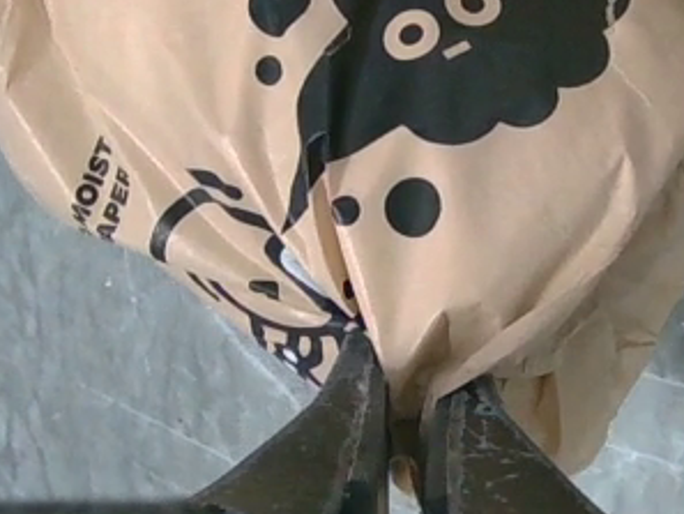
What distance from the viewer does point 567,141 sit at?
0.121m

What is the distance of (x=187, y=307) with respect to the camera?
0.982 ft

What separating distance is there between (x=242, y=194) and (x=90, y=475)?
0.249 meters

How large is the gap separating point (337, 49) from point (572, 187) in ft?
0.127

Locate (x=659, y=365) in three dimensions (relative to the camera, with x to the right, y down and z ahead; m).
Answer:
(0.078, 0.027, 0.214)

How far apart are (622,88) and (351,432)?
63 mm

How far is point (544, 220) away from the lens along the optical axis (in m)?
0.119

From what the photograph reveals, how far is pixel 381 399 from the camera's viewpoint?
0.114 m

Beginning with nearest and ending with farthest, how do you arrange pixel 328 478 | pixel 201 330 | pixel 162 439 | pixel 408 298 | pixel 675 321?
pixel 328 478 → pixel 408 298 → pixel 675 321 → pixel 201 330 → pixel 162 439

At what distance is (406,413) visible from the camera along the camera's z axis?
4.22 inches

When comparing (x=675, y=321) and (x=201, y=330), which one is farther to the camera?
(x=201, y=330)

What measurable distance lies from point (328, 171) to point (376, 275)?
16mm

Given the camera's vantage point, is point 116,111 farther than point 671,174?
Yes

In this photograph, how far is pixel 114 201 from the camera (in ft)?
0.509

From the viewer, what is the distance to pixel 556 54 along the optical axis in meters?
0.126

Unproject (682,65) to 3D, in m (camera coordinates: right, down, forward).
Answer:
(0.051, -0.029, 0.129)

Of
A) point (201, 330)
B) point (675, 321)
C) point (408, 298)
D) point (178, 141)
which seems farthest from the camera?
point (201, 330)

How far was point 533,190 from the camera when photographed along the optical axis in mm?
120

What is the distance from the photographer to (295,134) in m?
0.129

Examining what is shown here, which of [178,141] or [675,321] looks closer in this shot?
[178,141]

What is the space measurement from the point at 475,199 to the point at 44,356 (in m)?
0.265

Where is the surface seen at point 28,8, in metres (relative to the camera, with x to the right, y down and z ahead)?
(-0.052, -0.042, 0.158)
